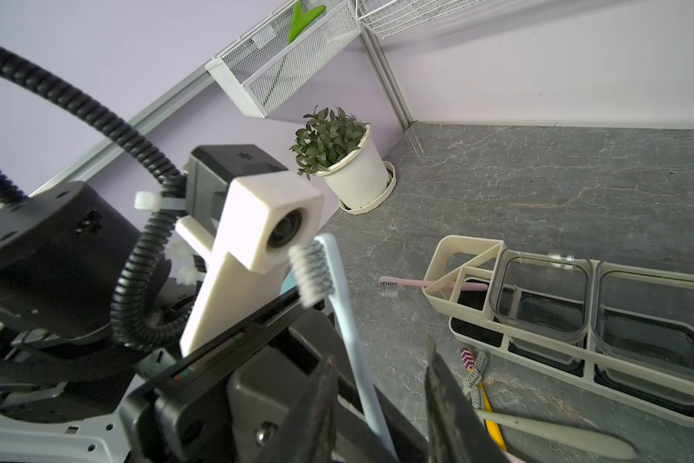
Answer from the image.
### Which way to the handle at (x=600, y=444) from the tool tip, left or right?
right

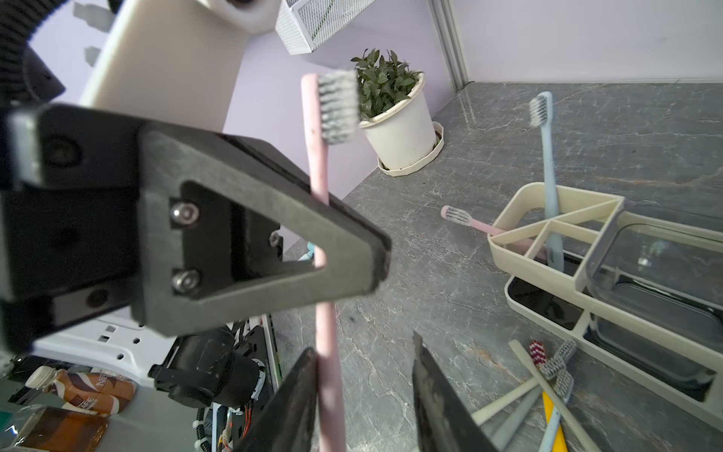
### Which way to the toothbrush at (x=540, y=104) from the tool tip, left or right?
right

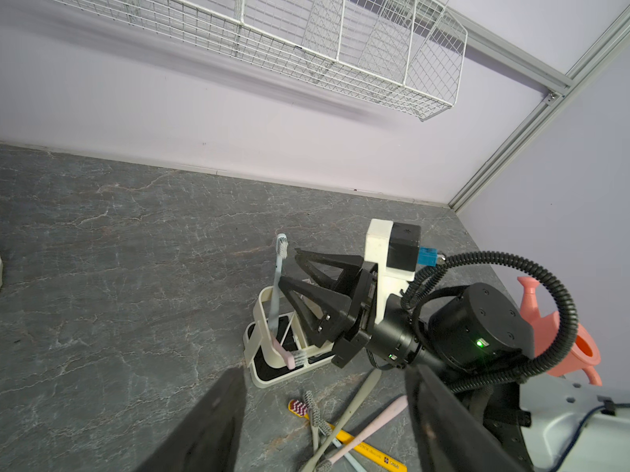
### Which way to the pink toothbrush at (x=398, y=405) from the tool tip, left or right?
right

